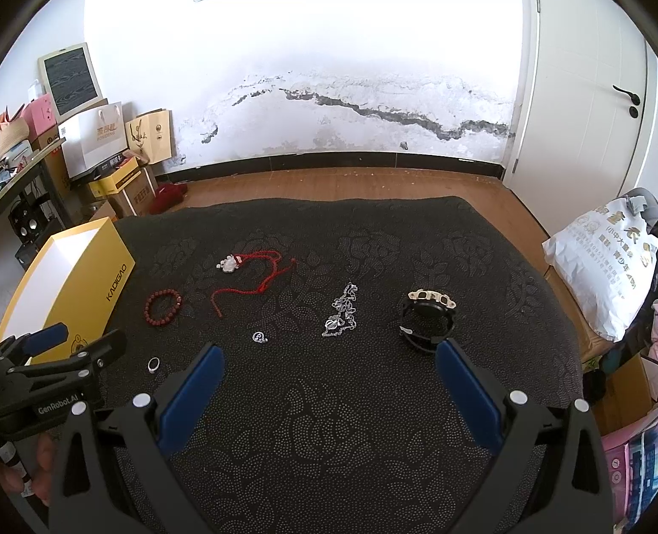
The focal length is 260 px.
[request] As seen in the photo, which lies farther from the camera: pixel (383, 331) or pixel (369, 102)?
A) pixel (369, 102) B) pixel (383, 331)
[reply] A)
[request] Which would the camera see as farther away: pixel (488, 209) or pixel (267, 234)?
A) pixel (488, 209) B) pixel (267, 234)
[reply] A)
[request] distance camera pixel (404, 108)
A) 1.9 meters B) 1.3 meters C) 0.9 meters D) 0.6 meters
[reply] B)
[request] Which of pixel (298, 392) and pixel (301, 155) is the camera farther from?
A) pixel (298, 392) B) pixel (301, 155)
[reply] B)
